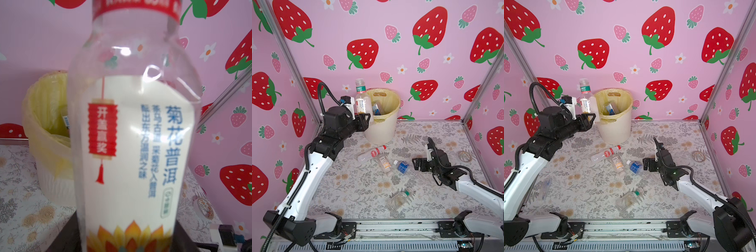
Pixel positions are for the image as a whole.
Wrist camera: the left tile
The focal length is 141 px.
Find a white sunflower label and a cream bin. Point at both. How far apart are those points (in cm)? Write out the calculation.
White sunflower label: pixel (132, 130), depth ~ 4.8 cm
Cream bin: pixel (49, 185), depth ~ 36.1 cm
Difference across the image ~ 22.9 cm
Depth difference = 36.1 - 4.8 = 31.3 cm
Total distance = sqrt(difference across the image**2 + depth difference**2) = sqrt(22.9**2 + 31.3**2) = 38.8 cm
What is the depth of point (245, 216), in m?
0.636
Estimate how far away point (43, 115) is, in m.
0.369
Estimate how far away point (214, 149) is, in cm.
76.6
